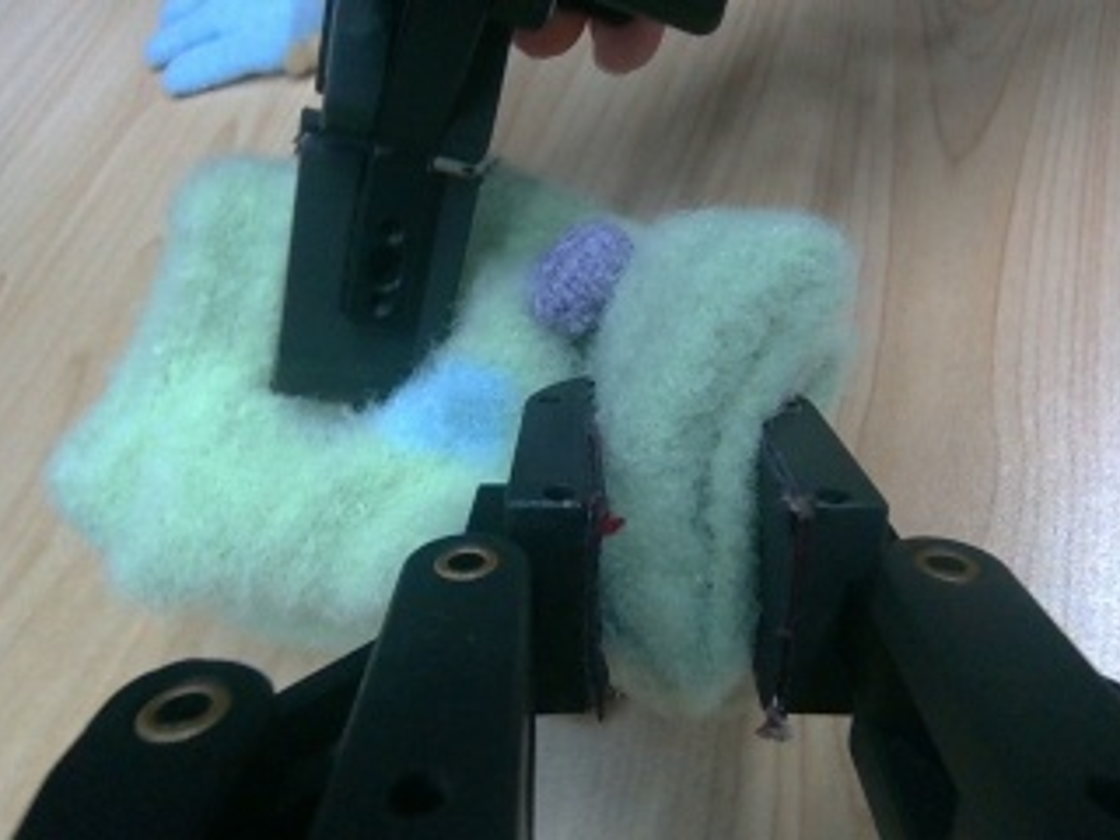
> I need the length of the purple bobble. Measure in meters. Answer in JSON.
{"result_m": 0.017}
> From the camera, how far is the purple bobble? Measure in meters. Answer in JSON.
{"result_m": 0.098}
